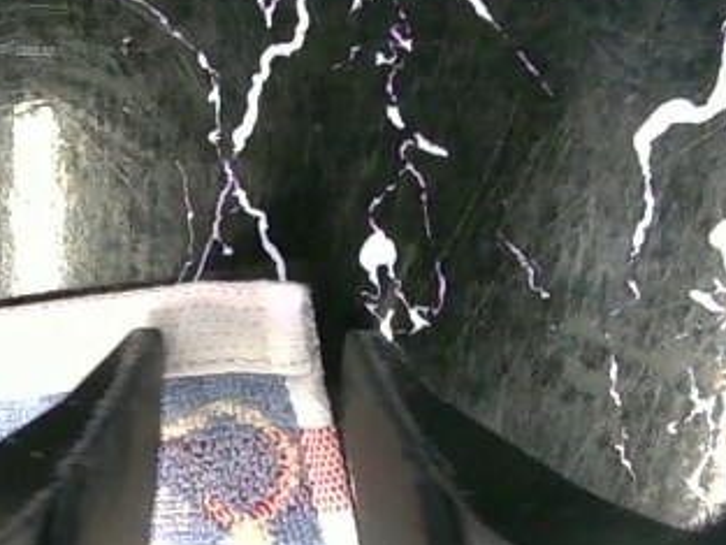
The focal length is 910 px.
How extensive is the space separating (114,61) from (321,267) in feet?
0.154

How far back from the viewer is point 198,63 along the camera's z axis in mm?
140

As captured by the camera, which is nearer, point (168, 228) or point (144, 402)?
point (144, 402)

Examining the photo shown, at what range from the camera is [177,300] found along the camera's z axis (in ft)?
0.490

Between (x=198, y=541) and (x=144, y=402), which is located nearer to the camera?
(x=144, y=402)

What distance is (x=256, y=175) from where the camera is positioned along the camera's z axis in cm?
14.5

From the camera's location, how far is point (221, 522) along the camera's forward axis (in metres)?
0.162

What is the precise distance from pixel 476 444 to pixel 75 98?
0.281 feet

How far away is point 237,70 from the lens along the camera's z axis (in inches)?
5.51

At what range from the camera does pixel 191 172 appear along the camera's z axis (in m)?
0.145

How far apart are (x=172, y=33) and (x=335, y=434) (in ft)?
0.236

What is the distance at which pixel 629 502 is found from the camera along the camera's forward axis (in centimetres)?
16.2

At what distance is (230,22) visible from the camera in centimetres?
13.8

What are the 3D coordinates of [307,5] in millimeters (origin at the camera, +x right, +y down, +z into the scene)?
(-9, -41, 137)

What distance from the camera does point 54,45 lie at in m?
0.139

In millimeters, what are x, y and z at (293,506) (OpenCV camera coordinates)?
(-13, 41, 161)

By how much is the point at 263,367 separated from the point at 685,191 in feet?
0.238

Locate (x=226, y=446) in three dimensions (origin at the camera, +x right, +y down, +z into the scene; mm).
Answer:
(-24, 30, 157)

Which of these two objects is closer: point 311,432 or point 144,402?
point 144,402

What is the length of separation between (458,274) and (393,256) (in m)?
0.011
